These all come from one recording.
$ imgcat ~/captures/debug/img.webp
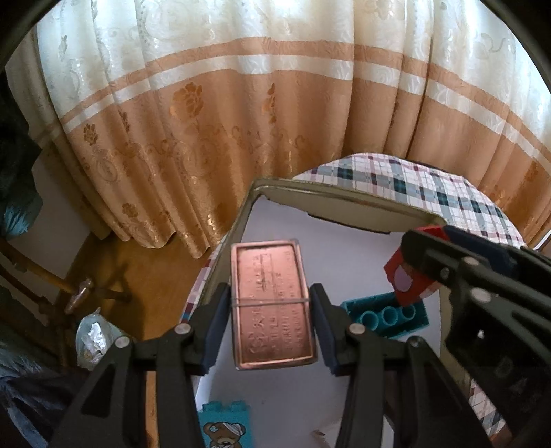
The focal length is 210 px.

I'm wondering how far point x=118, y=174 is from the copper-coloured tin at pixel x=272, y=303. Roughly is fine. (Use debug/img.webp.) ~28 inches
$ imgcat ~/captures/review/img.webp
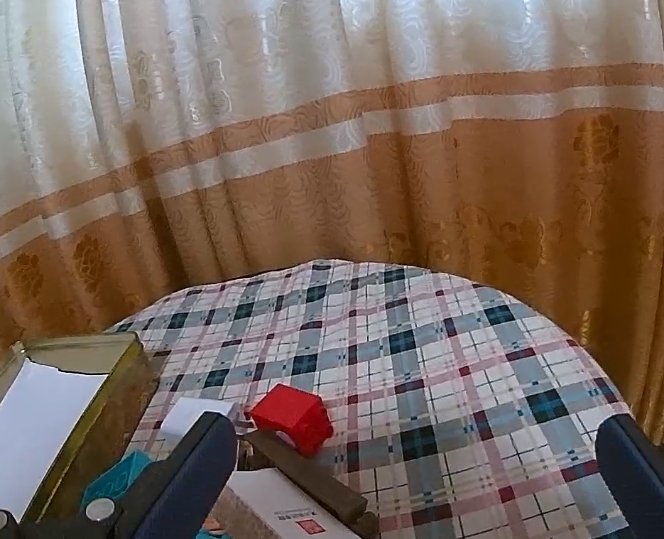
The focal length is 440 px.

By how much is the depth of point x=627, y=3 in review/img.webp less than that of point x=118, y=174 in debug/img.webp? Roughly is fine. 6 inches
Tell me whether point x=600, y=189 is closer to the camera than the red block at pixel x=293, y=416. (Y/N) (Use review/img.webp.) N
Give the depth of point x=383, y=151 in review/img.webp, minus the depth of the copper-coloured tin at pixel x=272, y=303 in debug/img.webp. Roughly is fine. 17 inches
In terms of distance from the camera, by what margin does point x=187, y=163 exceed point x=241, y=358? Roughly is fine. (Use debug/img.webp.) ~14 inches
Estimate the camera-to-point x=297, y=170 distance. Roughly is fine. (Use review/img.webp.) ~20 inches
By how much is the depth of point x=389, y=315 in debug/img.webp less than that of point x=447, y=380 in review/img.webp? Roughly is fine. 7 inches
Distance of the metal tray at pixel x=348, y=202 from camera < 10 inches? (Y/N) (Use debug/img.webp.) Y
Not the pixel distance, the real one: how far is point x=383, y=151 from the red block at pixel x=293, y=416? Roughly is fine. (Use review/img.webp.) ~15 inches
